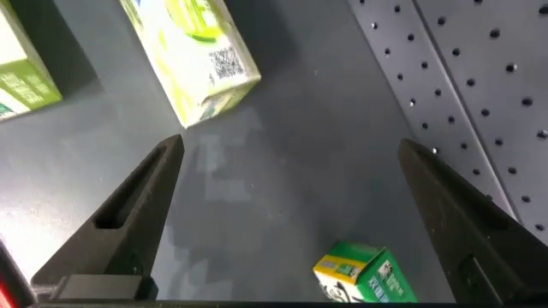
Between point 206,89 and point 147,54, the one lying at greater depth is point 147,54.
The nearer to the camera, of point 163,87 and point 449,80, is point 163,87.
The z-distance from the camera to point 532,51 is 6.9 inches.
The z-distance from the camera to point 497,89 is 7.8 inches.
In camera coordinates, point 251,120 has a depth of 8.7 inches.
Straight-line distance, point 163,87 to point 532,51: 9.2 inches.
